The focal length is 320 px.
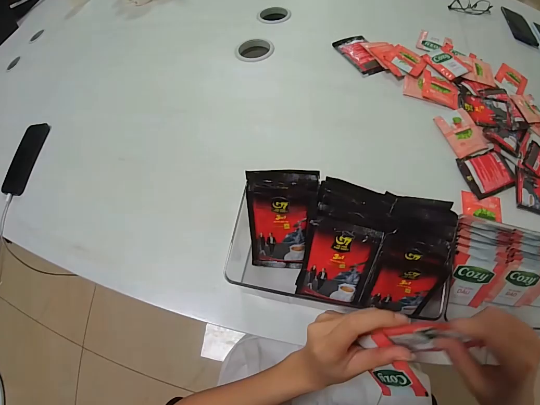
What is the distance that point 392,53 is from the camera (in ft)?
1.52

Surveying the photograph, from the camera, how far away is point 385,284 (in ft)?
0.89

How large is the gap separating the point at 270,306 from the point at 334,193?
142 mm

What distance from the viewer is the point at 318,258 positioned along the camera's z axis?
30.3 centimetres

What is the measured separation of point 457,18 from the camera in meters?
0.54

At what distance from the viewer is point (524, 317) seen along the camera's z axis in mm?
290

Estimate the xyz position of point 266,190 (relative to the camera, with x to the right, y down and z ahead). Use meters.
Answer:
(-0.003, -0.011, 0.298)

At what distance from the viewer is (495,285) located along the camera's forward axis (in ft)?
0.91

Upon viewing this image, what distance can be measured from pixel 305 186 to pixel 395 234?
0.303ft

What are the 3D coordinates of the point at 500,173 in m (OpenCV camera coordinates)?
(0.322, -0.043, 0.364)

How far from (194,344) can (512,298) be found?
0.97 metres

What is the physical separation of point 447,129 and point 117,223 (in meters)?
0.47

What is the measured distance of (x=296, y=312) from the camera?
0.33 metres

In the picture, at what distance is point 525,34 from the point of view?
0.51 m

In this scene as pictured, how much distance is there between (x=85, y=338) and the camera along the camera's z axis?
1.04 m

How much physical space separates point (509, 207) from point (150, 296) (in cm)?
48.0

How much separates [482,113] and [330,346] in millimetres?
420

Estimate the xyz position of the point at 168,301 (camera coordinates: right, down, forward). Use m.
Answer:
(-0.121, 0.113, 0.348)
